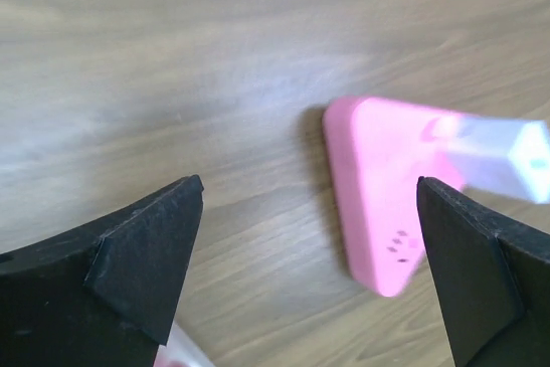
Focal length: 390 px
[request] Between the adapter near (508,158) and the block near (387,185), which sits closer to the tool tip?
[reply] Of the adapter near (508,158) and the block near (387,185), the one closer to the gripper's fingertips is the block.
